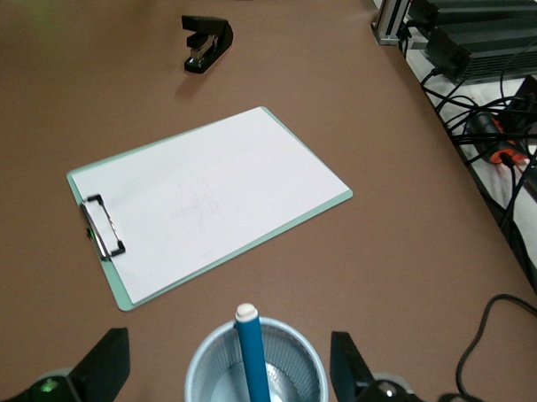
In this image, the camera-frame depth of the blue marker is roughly 220 mm.
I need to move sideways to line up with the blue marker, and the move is 7 mm right.
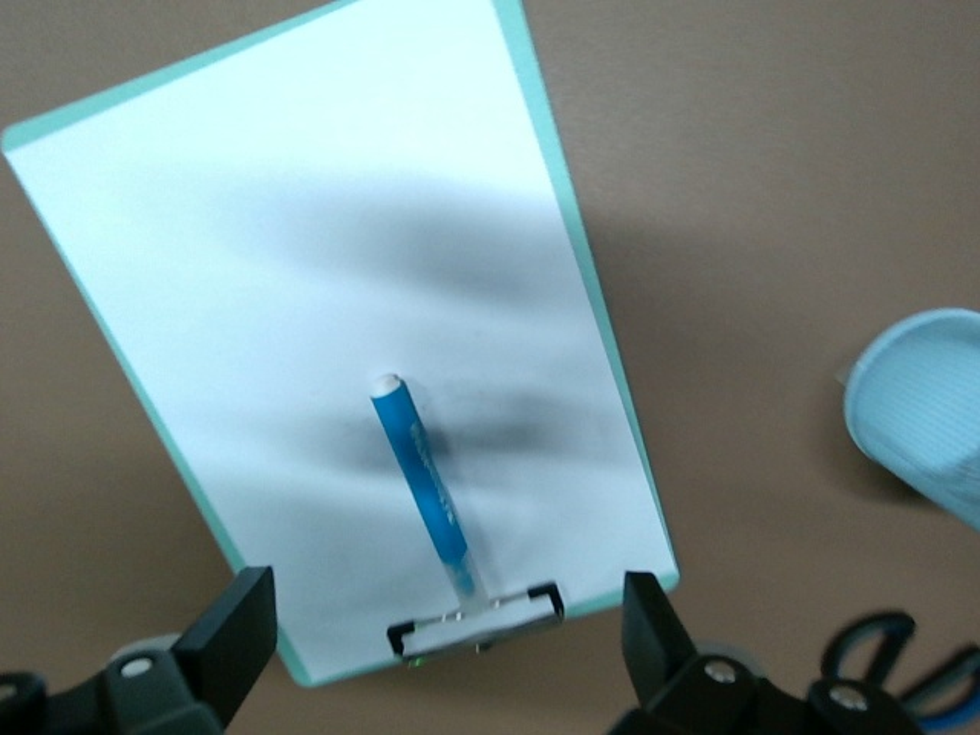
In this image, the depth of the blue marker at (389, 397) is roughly 268 mm.
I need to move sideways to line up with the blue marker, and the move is 35 mm left.
